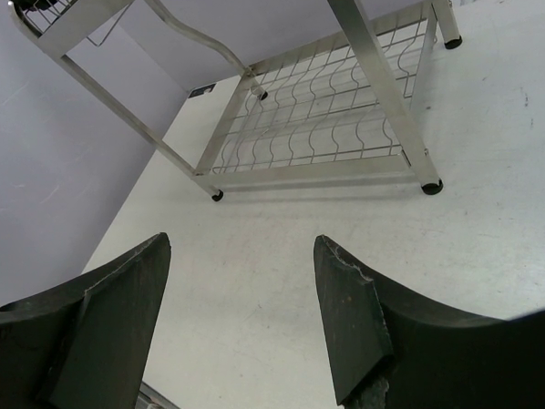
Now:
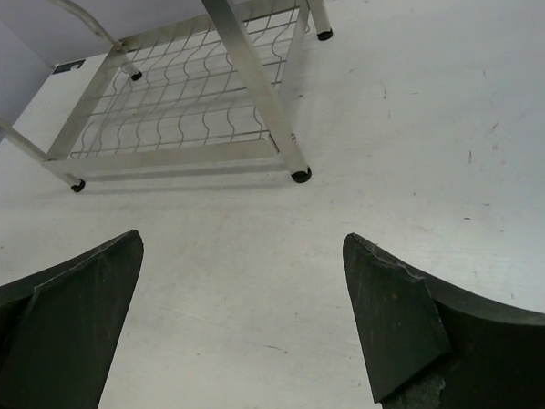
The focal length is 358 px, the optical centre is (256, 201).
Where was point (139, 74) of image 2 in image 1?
[265, 94]
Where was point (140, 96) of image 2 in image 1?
[271, 115]
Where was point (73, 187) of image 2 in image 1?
[213, 196]
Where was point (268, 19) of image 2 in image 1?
[392, 34]
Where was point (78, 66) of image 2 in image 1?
[210, 90]
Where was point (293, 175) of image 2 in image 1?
[424, 187]
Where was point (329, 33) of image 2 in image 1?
[458, 40]
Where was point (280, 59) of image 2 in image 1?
[407, 74]
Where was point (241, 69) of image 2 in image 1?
[379, 95]
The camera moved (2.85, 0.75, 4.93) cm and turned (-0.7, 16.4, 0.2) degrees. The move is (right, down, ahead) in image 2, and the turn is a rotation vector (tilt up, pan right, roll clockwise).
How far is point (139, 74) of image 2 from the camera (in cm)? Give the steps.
Same point in image 1: (265, 94)
Lens distortion: small
Without the rotation = (265, 94) rotated by (0.7, -16.4, -0.2) degrees = (160, 86)
Shift in x = 160 − 139 = 21 px
Pixels from centre = 160 − 256 = -96 px
Depth = (focal length × move right − pixels from centre × move ahead) ÷ shift = (358 × 2.85 − (-96) × 4.93) ÷ 21 = (1020.3 − (-473.28)) ÷ 21 = 1493.58 ÷ 21 = 71.1 cm
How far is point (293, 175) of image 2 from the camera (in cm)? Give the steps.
Same point in image 1: (424, 187)
Lens distortion: small
Without the rotation = (424, 187) rotated by (0.7, -16.4, -0.2) degrees = (311, 184)
Shift in x = 311 − 293 = 18 px
Pixels from centre = 311 − 256 = 55 px
Depth = (focal length × move right − pixels from centre × move ahead) ÷ shift = (358 × 2.85 − 55 × 4.93) ÷ 18 = (1020.3 − 271.15) ÷ 18 = 749.15 ÷ 18 = 41.6 cm
